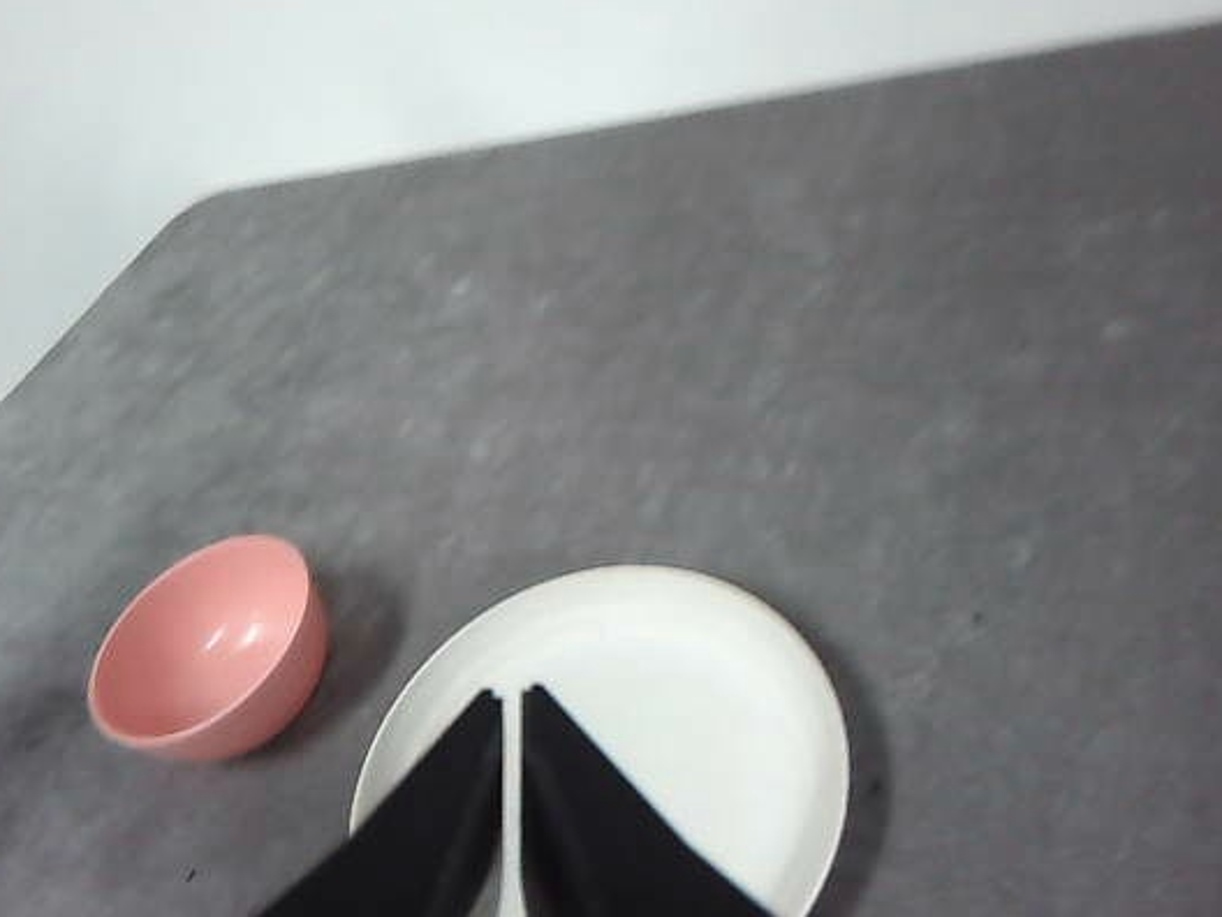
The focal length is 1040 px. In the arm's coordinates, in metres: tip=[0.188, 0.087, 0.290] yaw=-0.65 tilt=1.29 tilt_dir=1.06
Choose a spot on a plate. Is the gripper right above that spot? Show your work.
Plate: pixel (674, 719)
Going straight down, the gripper lands: below the image
Gap right in the image: about -0.040 m
Gap up in the image: about 0.195 m
Image right, in the arm's axes = (cos(yaw), sin(yaw)) = (cos(-0.65), sin(-0.65)) = (0.796, -0.605)
Image up, in the arm's axes = (-sin(yaw), cos(yaw)) = (0.605, 0.796)
Move = gap right * image right + gap up * image up = -0.040 * (0.796, -0.605) + 0.195 * (0.605, 0.796) = (0.086, 0.179) m
Target = tip + move = (0.188, 0.087) + (0.086, 0.179) = (0.274, 0.266) m
Length of the move = sqrt(0.086^2 + 0.179^2) = 0.199 m
Lined up (within 0.02 m)? 0.199 >= 0.02, so no
